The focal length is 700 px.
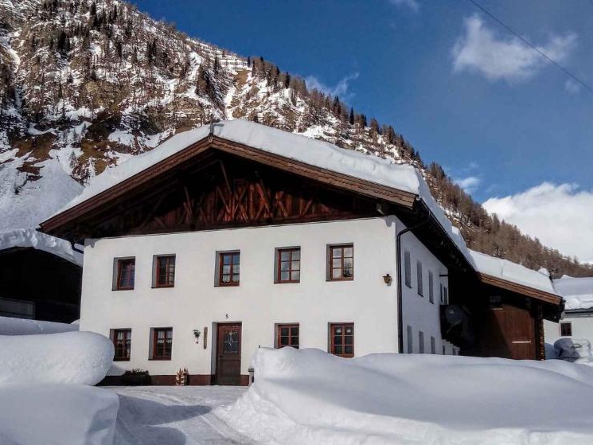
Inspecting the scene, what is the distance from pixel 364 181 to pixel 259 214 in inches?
146

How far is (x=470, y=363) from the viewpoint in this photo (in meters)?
11.0

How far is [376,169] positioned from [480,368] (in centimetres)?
878

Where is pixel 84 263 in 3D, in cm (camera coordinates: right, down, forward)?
(-655, 126, 2193)

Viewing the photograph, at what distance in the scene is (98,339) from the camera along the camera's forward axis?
27.1 feet

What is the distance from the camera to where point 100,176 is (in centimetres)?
2186

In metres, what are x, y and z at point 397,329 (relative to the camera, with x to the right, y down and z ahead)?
(2.58, 2.74, 17.81)

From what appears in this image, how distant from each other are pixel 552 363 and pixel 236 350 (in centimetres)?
1006

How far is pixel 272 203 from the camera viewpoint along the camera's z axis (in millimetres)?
19863

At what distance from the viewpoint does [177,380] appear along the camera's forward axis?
1963 centimetres

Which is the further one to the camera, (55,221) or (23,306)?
(23,306)

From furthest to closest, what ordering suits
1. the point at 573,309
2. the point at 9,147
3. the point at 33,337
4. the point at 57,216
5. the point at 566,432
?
the point at 9,147 > the point at 573,309 > the point at 57,216 > the point at 33,337 > the point at 566,432

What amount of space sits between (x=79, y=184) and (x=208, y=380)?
56.0 metres

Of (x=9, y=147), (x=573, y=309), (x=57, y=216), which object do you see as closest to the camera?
(x=57, y=216)

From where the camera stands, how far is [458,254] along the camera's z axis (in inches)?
903

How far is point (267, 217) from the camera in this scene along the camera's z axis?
65.0 ft

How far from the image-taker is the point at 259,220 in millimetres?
19924

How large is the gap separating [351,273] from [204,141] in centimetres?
551

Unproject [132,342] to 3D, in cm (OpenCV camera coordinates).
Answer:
(-477, 350, 2057)

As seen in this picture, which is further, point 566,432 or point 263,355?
point 263,355

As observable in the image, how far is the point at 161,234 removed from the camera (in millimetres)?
21027

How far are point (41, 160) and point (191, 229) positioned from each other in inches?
2355

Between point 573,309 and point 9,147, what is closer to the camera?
point 573,309
